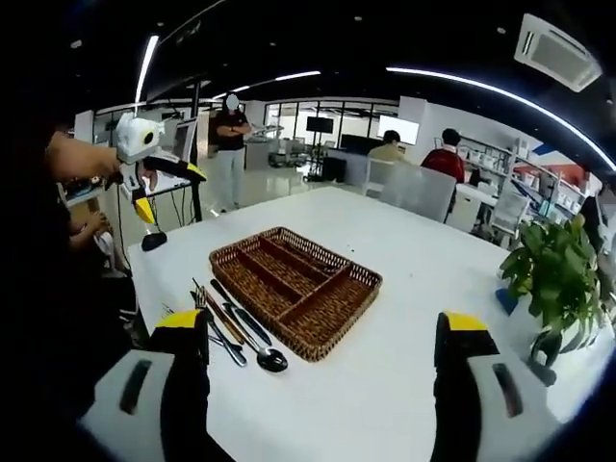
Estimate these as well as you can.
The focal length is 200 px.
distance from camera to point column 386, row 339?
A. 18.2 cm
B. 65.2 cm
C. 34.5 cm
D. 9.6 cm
C. 34.5 cm
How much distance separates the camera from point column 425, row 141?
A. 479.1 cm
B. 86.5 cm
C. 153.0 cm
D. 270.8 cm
A. 479.1 cm
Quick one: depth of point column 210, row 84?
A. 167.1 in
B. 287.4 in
A. 167.1 in
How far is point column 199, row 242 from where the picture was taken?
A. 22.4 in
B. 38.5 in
A. 22.4 in
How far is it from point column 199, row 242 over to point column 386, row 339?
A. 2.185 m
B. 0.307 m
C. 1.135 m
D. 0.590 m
D. 0.590 m
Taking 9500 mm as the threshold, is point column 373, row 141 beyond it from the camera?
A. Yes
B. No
B. No
